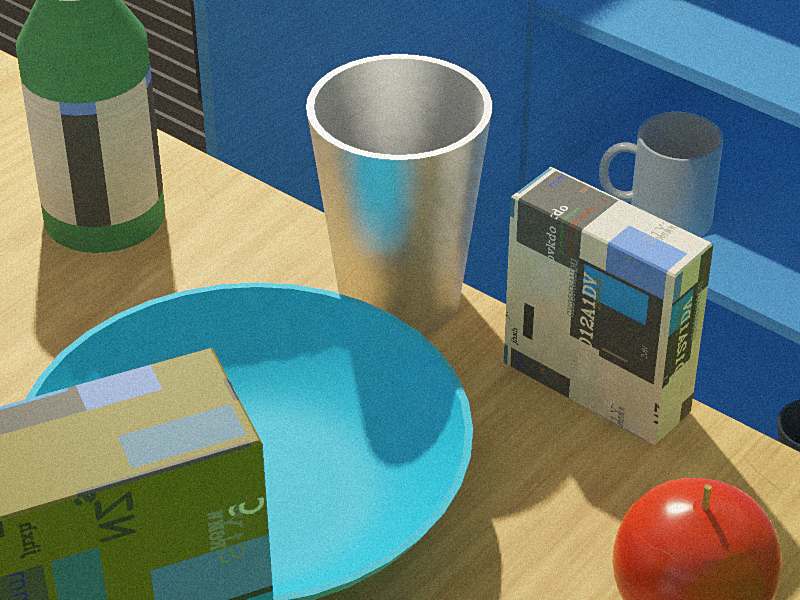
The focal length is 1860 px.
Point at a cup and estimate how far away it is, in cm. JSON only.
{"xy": [400, 198], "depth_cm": 74.0}
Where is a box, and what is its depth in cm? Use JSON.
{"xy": [605, 303], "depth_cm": 72.5}
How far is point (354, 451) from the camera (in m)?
0.742
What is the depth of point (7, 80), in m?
0.953
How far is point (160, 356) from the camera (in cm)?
76.2
